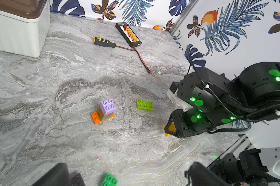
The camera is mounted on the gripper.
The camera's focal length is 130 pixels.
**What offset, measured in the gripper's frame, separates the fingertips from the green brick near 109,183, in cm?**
left: 4.7 cm / down: 22.0 cm / forward: 12.4 cm

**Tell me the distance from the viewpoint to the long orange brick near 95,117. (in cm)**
37.8 cm

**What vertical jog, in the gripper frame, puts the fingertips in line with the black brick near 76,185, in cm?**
down: 19.4 cm

